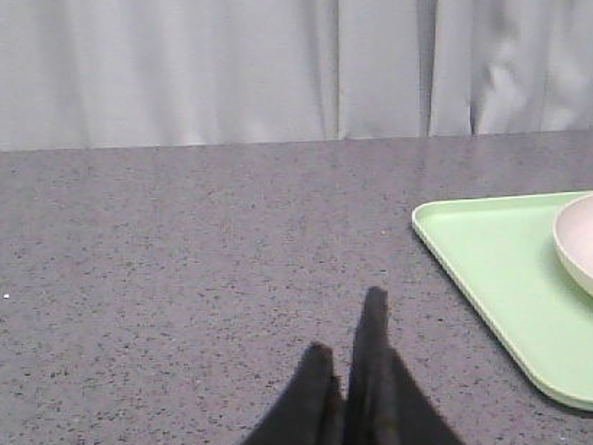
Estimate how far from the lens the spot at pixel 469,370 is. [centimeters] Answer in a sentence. The depth is 42.3 cm.
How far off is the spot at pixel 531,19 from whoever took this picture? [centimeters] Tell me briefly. 78.5 cm from the camera.
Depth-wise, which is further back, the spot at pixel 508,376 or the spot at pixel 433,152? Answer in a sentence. The spot at pixel 433,152 is the more distant one.
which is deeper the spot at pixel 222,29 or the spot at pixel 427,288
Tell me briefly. Looks like the spot at pixel 222,29.
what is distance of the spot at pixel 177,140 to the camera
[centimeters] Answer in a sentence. The depth is 77.4 cm.
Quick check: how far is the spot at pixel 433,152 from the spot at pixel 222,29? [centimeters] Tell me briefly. About 25.7 cm.
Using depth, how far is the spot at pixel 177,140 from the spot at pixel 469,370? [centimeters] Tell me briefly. ~45.7 cm
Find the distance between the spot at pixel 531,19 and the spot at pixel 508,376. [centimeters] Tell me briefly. roughly 50.7 cm
